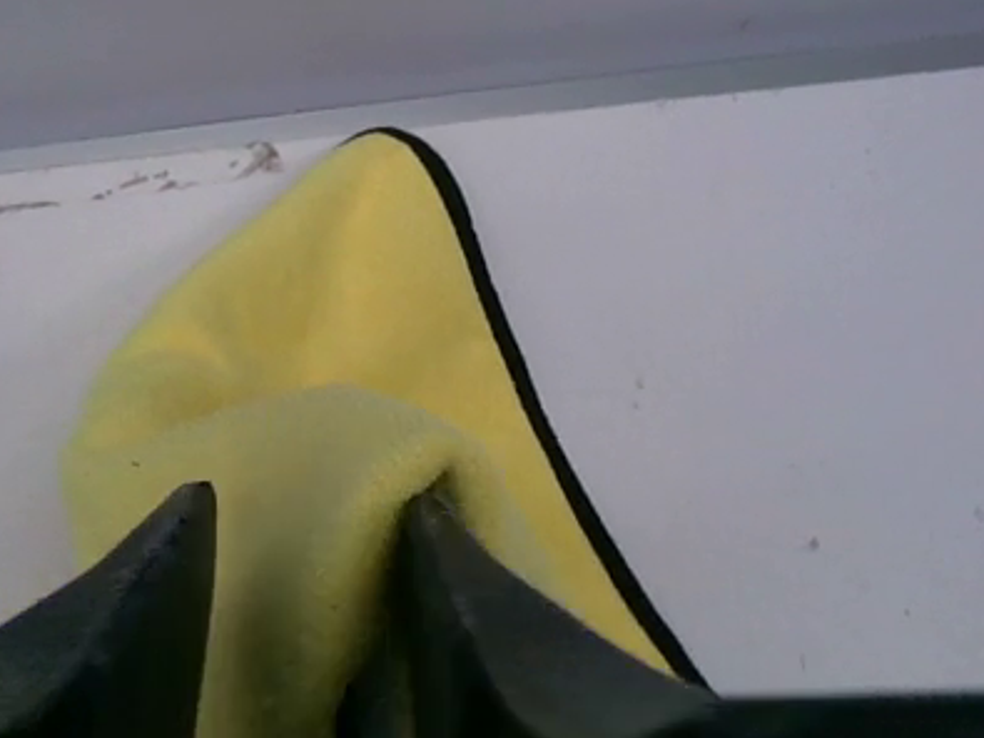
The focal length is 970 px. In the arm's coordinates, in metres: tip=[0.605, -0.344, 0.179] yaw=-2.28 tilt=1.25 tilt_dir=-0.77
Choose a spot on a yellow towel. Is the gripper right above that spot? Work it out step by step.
Yellow towel: pixel (322, 305)
Going straight down, the gripper lands at: (233, 623)
Error right in the picture ≈ 0.023 m
Error up in the picture ≈ 0.100 m
Picture right, in the arm's axes = (cos(yaw), sin(yaw)) = (cos(-2.28), sin(-2.28)) = (-0.651, -0.759)
Picture up, in the arm's axes = (-sin(yaw), cos(yaw)) = (0.759, -0.651)
Move = error right × picture right + error up × picture up = 0.023 × (-0.651, -0.759) + 0.100 × (0.759, -0.651) = (0.061, -0.083) m
New position = tip + move = (0.605, -0.344) + (0.061, -0.083) = (0.666, -0.427) m
Distance to move = √(0.061² + (-0.083)²) = 0.103 m
Lined up (within 0.02 m)? 0.103 ≥ 0.02, so no
